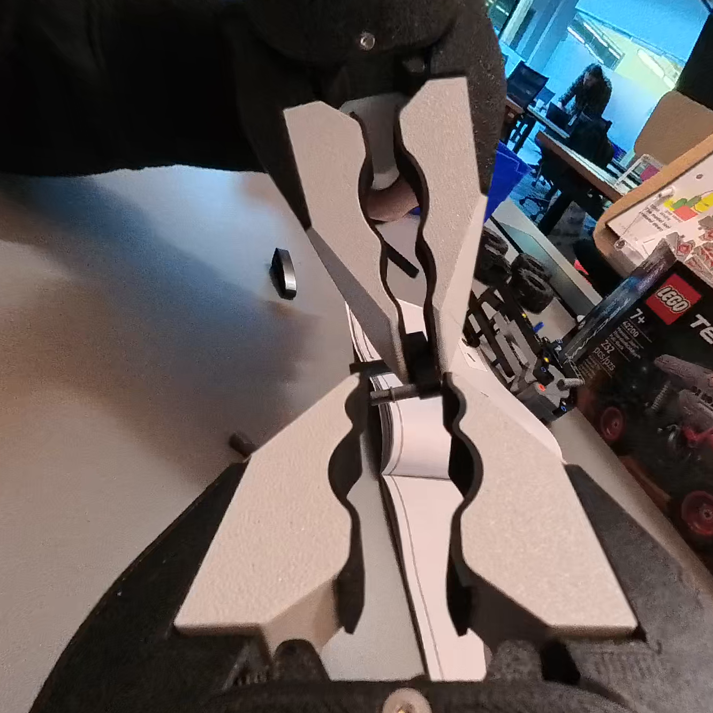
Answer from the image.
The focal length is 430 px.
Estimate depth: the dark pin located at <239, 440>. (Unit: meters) 0.201 m
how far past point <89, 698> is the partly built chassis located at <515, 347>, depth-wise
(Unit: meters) 0.304 m
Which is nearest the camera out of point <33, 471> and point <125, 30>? point <33, 471>
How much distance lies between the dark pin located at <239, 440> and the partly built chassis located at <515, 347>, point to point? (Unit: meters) 0.250 m
